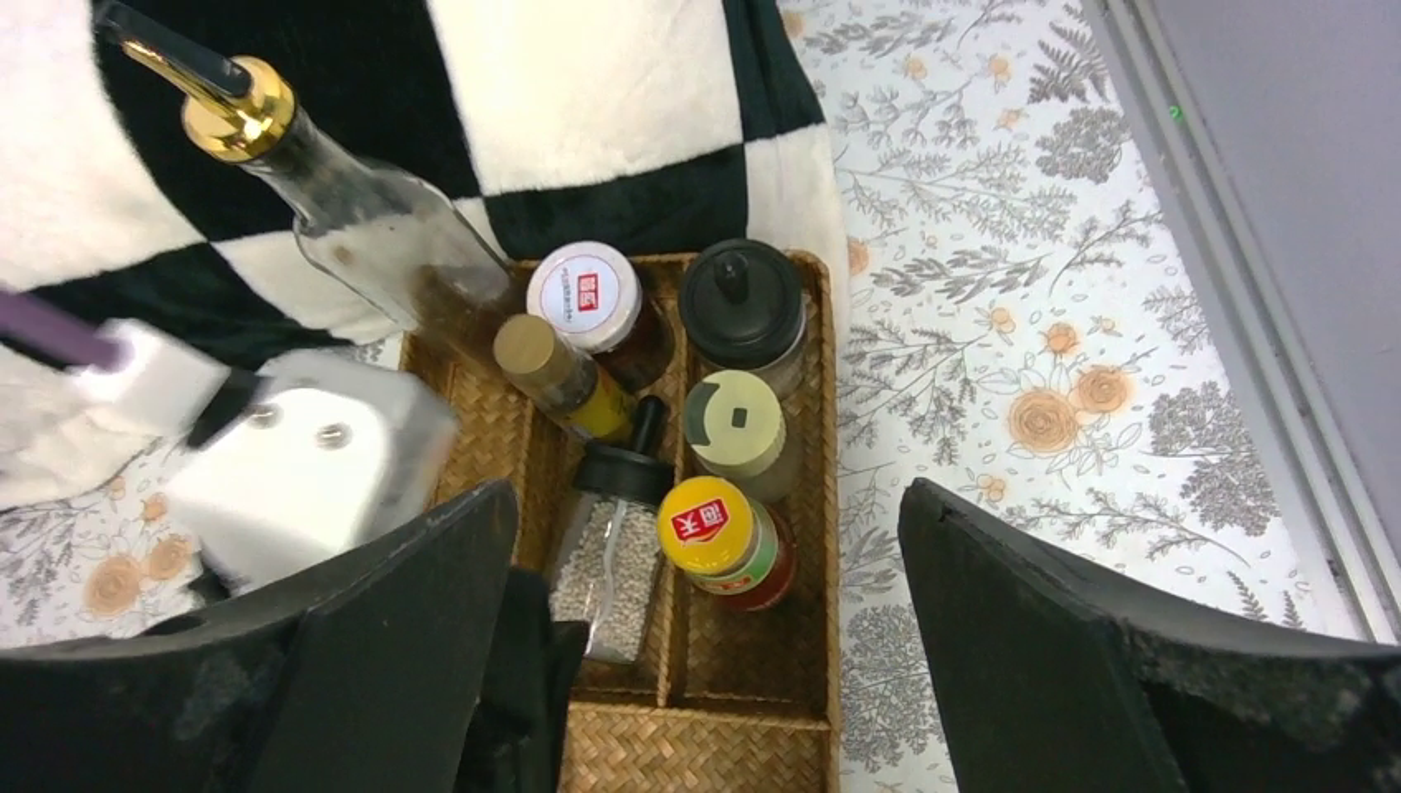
What distance is the small bottle at 557,375 from the camera at? Round it.
roughly 13 inches

Please check if the small bottle at 557,375's width goes beyond 2 inches.
nope

teleop here, will the black-capped jar at 742,284 fit between the pads at 1.2 inches open?
nope

